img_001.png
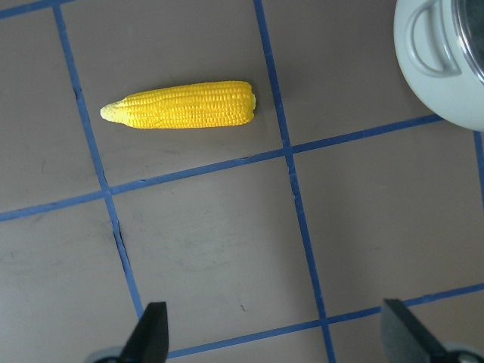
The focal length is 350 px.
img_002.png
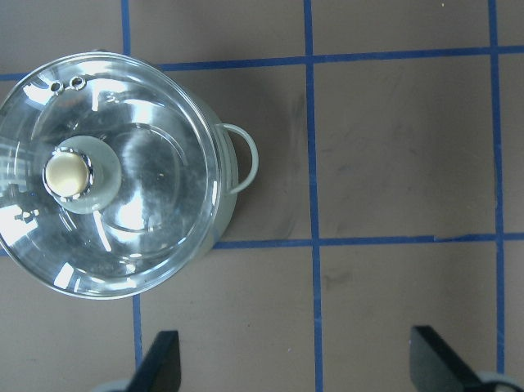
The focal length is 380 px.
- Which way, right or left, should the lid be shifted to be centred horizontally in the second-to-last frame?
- Left
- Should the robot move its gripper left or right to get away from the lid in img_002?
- Right
